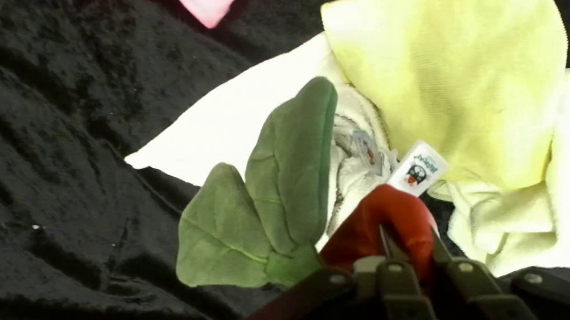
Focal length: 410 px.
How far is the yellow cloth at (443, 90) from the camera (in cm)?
29.1
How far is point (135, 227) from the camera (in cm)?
39.1
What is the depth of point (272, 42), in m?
0.338
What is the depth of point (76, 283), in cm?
41.2
